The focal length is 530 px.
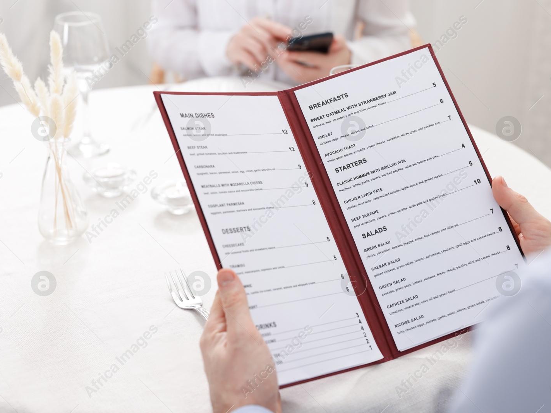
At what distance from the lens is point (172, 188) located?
99 cm

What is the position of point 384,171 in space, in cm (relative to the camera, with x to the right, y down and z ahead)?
(14, -5, 70)

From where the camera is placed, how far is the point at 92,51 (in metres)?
1.16

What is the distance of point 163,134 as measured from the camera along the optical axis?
121 cm

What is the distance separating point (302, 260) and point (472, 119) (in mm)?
2391

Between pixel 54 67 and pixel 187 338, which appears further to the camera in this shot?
pixel 54 67

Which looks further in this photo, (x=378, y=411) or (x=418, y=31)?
(x=418, y=31)

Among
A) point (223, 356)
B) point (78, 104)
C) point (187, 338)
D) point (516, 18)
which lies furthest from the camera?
point (516, 18)

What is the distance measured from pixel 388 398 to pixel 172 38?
1.45 m

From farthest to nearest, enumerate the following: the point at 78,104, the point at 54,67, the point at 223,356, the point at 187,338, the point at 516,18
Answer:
the point at 516,18 > the point at 78,104 > the point at 54,67 > the point at 187,338 > the point at 223,356

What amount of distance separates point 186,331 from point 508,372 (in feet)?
1.35

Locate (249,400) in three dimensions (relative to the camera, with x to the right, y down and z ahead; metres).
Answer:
(-0.03, 0.21, 0.58)

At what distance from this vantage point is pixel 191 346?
68 cm

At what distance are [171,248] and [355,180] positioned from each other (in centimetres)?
34

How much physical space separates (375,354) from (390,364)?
0.08ft

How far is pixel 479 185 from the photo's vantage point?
2.36 feet

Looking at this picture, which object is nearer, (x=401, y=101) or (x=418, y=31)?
(x=401, y=101)

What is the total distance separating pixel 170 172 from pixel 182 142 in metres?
0.44

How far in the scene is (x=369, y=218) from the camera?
68cm

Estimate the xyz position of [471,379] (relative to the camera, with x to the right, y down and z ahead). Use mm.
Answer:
(165, 146, 446)

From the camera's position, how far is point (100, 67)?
1.18 meters

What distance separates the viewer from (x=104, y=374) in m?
0.63

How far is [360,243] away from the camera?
0.68 meters
